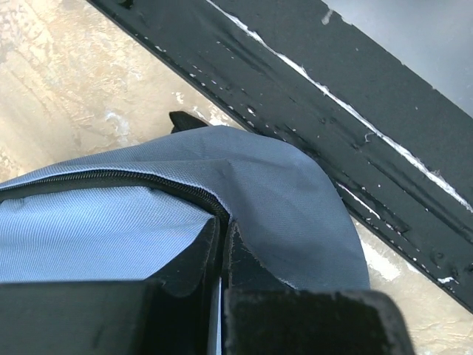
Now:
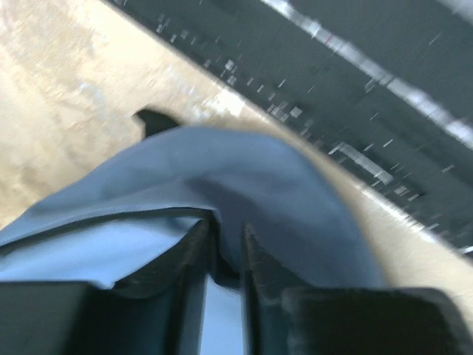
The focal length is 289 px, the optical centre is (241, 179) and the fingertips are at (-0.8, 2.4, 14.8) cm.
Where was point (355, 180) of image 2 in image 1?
[353, 214]
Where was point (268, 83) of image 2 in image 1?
[283, 128]
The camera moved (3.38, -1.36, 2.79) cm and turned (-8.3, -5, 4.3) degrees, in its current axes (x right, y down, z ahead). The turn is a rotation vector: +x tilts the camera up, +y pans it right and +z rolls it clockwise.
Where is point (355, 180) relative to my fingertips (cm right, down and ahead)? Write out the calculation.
In image 1: (353, 214)
Lens distortion: small
Without the rotation = (353, 214) rotated by (8.3, 5, -4.3) degrees = (383, 163)
Shift in x = 383 − 355 = 28 px
Pixels from centre = 383 − 241 = 142 px
Depth = (focal length × move right − pixels from centre × move ahead) ÷ shift = (289 × 3.38 − 142 × 2.79) ÷ 28 = (976.82 − 396.18) ÷ 28 = 580.64 ÷ 28 = 20.7 cm
Right of the camera = (x − centre x) × depth ÷ focal length = (355 − 241) × 20.7 ÷ 289 = 8.2 cm
Down from the camera = (y − centre y) × depth ÷ focal length = (180 − 179) × 20.7 ÷ 289 = 0.1 cm
Offset = (right, down, depth) − fingertips = (8.2, 0.1, 20.7) − (-0.8, 2.4, 14.8) = (9.0, -2.3, 5.9) cm
Between the fingers? no
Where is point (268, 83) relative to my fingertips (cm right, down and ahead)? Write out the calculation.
In image 1: (283, 128)
Lens distortion: small
Without the rotation = (283, 128) rotated by (8.3, 5, -4.3) degrees = (305, 78)
Shift in x = 305 − 268 = 37 px
Pixels from centre = 305 − 241 = 64 px
Depth = (focal length × move right − pixels from centre × move ahead) ÷ shift = (289 × 3.38 − 64 × 2.79) ÷ 37 = (976.82 − 178.56) ÷ 37 = 798.26 ÷ 37 = 21.6 cm
Right of the camera = (x − centre x) × depth ÷ focal length = (268 − 241) × 21.6 ÷ 289 = 2.0 cm
Down from the camera = (y − centre y) × depth ÷ focal length = (83 − 179) × 21.6 ÷ 289 = -7.2 cm
Offset = (right, down, depth) − fingertips = (2.0, -7.2, 21.6) − (-0.8, 2.4, 14.8) = (2.8, -9.6, 6.8) cm
Between the fingers? no
